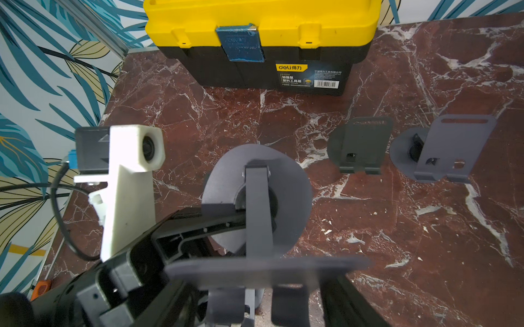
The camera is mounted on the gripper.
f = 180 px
**Should the gripper go up or down in the onboard camera view so it's aimed squarely at the grey phone stand near (256,212)?**
up

**From the camera, how far is the grey phone stand near (256,212) (cm)? A rough figure will do. Just the number.**
11

